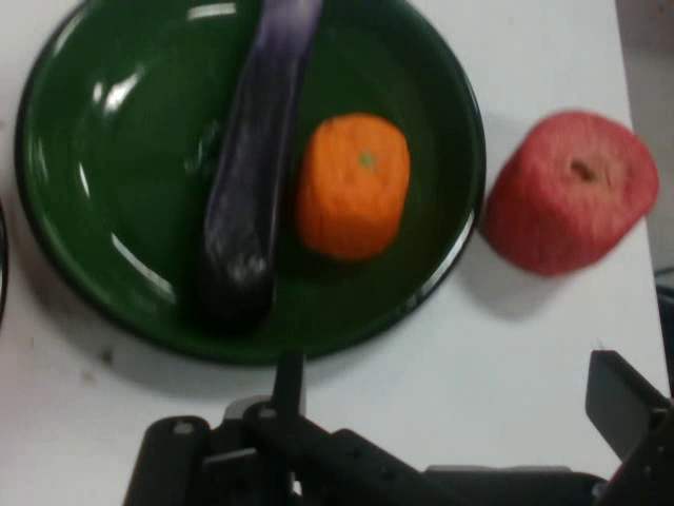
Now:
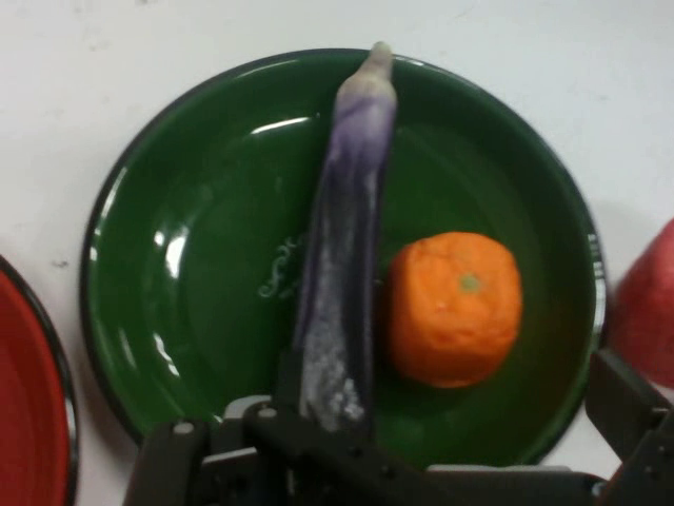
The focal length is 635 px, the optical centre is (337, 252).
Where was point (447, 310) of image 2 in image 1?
[345, 181]
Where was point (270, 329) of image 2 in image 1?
[191, 196]
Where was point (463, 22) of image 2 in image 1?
out of view
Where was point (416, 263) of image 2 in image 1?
[323, 138]
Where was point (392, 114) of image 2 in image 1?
[317, 8]
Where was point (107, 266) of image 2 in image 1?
[41, 121]
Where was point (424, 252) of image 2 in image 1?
[331, 130]
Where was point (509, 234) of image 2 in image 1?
[413, 133]
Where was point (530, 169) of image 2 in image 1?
[436, 75]
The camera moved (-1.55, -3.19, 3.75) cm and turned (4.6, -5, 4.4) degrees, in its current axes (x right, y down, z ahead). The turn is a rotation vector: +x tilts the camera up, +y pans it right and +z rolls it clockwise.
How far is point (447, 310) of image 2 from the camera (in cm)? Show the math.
Match in image 1: (345, 181)
Lens distortion: small
Without the rotation = (345, 181) rotated by (-4.6, 5, -4.4) degrees = (397, 230)
Shift in y = 230 - 310 = -80 px
Pixels from centre = 230 - 252 = -22 px
Depth = (focal length * move down - pixels from centre * move ahead) / shift = (635 * (-3.19) - (-22) * 3.75) / (-80) = (-2025.65 - (-82.5)) / (-80) = -1943.15 / (-80) = 24.3 cm
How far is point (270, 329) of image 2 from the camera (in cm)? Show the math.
Match in image 1: (191, 196)
Lens distortion: small
Without the rotation = (191, 196) rotated by (-4.6, 5, -4.4) degrees = (247, 257)
Shift in y = 257 - 329 = -72 px
Pixels from centre = 257 - 252 = 5 px
Depth = (focal length * move down - pixels from centre * move ahead) / shift = (635 * (-3.19) - 5 * 3.75) / (-72) = (-2025.65 - 18.75) / (-72) = -2044.4 / (-72) = 28.4 cm
